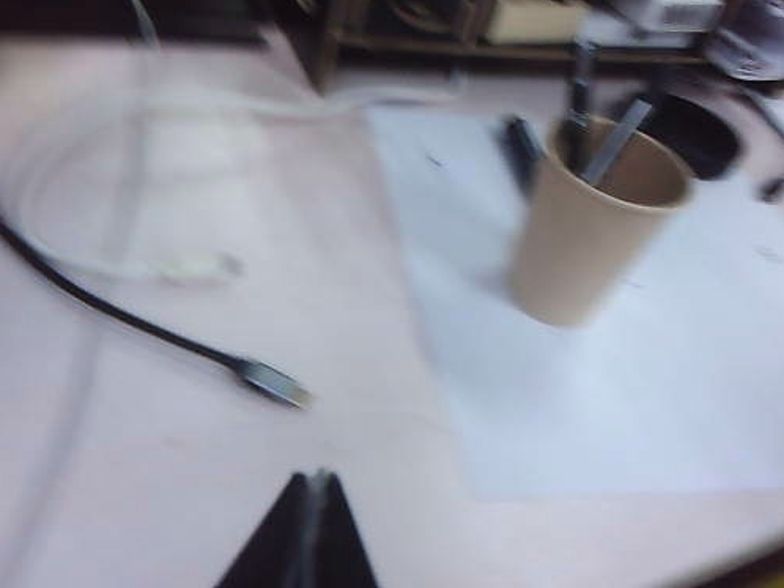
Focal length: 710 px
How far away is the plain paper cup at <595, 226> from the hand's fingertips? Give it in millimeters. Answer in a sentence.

From the fingertips, the distance to the plain paper cup at <595, 226> comes to 263 mm.

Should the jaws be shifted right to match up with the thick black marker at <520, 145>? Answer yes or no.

yes

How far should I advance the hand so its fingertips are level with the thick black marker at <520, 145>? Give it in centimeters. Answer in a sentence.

The axial distance from the jaws to the thick black marker at <520, 145> is 39.8 cm.

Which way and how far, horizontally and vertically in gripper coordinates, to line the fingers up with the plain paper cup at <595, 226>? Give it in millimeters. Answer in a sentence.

The alignment correction needed for the plain paper cup at <595, 226> in the gripper frame is 104 mm to the right and 89 mm down.

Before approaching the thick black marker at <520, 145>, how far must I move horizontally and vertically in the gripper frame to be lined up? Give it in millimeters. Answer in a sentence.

The alignment correction needed for the thick black marker at <520, 145> in gripper coordinates is 98 mm to the right and 123 mm down.

